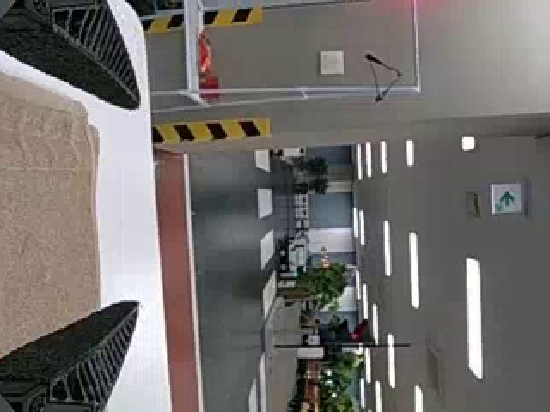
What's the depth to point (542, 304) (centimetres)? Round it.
272 centimetres
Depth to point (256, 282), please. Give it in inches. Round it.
252 inches
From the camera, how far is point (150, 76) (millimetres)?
2154 millimetres
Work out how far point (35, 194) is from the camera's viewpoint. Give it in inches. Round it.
13 inches
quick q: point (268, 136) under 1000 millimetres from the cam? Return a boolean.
false
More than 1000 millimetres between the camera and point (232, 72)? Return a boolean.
true
